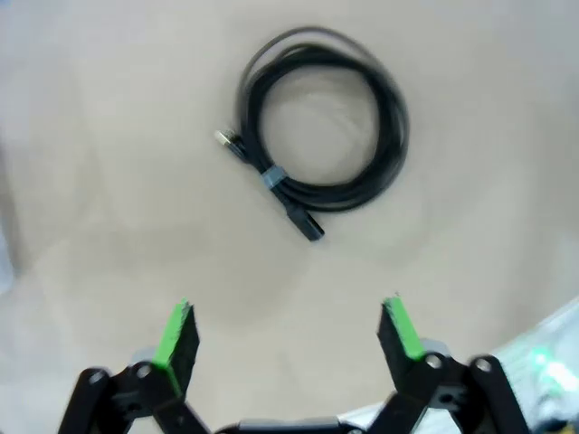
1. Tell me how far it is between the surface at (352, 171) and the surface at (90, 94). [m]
Around 0.251 m
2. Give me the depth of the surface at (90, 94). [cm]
Around 25.2 cm
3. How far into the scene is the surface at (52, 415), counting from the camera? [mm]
Around 287 mm
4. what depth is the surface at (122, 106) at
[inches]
Around 10.0 in
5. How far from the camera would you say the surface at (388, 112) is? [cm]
Around 24.9 cm
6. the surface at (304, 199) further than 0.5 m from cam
No
